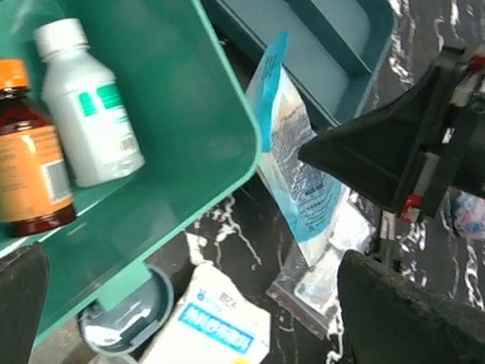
Put a dot at the midpoint of the white bottle located at column 80, row 92 and the white packet located at column 202, row 358: is the white bottle located at column 80, row 92 to the dot's right or left?
Options: left | right
left

On a mirror-reversed display of this view, which side of the white packet located at column 202, row 358 would the white bottle located at column 80, row 92 show up on, right or left?
Options: right | left
right

If objects in the photo were listed from top to bottom, which of the white bottle located at column 80, row 92 or the brown bottle located at column 20, row 149 would come earlier?
Options: the white bottle | the brown bottle
the white bottle

If this image were a map with north pointing down, which of the white bottle located at column 80, row 92 or the white packet located at column 202, row 358 would lie further north?
Options: the white bottle | the white packet
the white packet

